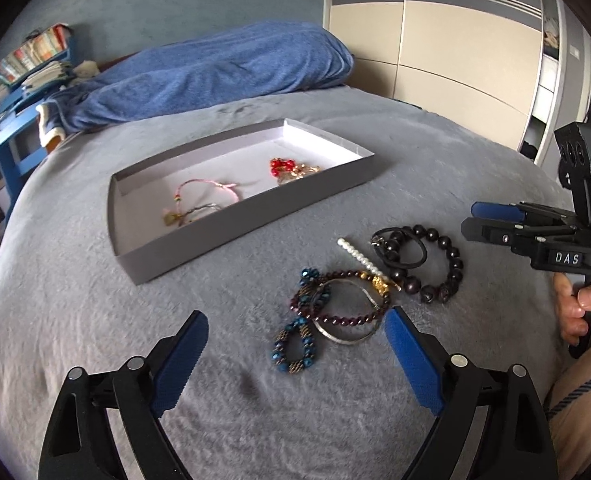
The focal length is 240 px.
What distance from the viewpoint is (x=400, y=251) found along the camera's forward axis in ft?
0.66

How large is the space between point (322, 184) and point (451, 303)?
0.16m

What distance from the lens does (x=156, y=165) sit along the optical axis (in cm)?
28.5

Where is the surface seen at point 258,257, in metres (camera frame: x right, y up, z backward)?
(-0.030, -0.014, -0.195)

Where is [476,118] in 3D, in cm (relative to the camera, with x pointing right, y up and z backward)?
(96.9, 66.1, -90.8)

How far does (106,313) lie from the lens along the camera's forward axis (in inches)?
5.72

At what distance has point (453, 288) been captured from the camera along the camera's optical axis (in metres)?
0.16

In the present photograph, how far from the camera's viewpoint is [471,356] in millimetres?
123

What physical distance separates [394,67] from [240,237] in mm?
1657

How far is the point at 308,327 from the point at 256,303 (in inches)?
1.60

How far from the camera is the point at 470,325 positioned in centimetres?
14.1

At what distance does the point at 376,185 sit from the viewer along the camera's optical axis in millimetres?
288

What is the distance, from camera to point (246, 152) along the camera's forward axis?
1.134 ft

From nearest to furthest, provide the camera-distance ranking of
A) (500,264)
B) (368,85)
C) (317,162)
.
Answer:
(500,264), (317,162), (368,85)

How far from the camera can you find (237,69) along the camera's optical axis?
2.585ft

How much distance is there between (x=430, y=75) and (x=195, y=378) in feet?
5.34

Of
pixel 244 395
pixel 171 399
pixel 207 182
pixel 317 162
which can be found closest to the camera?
pixel 171 399

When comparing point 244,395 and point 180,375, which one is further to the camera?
point 244,395

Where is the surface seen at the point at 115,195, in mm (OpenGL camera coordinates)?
(-219, 57, -234)

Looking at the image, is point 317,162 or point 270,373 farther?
point 317,162

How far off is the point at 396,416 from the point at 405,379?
0.03m

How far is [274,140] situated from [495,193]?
39.3 cm

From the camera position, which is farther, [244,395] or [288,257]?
[288,257]
